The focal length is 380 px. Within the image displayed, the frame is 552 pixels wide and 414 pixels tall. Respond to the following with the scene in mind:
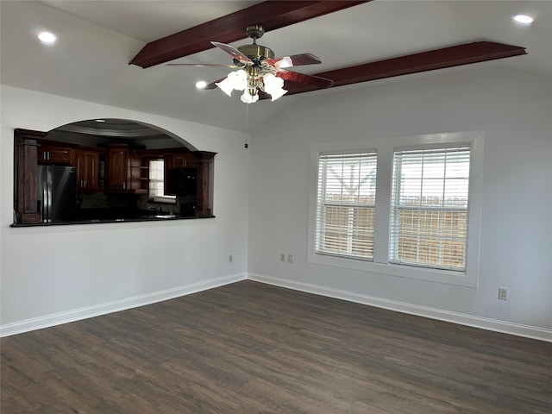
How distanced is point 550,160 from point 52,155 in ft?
22.8

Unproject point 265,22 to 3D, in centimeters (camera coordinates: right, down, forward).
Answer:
(-8, -129, 269)

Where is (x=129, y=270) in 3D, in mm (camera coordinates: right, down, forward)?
(-1762, 764, 4613)

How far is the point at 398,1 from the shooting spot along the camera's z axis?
2.62 metres

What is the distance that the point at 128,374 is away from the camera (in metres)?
2.93

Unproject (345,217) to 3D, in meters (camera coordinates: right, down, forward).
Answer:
(0.95, 0.15, 5.21)

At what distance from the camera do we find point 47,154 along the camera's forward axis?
20.4 feet

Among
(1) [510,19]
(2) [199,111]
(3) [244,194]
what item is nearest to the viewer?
(1) [510,19]

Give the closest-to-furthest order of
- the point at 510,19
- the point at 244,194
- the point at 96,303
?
the point at 510,19
the point at 96,303
the point at 244,194

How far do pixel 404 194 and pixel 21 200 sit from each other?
164 inches

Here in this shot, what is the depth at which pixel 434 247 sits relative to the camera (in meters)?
4.53

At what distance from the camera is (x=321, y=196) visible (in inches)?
214

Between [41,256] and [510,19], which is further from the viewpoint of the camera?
[41,256]

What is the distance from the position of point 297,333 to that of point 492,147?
286cm

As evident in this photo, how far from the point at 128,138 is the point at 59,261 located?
422 centimetres

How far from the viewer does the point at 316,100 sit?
5371 mm

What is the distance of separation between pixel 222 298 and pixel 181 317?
2.78ft

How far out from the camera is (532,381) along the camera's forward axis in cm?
300

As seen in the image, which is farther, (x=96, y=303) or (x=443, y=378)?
(x=96, y=303)

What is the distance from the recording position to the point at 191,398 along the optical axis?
2621 mm

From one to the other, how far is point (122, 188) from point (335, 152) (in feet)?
14.0

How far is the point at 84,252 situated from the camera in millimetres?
4168

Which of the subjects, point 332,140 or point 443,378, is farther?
point 332,140
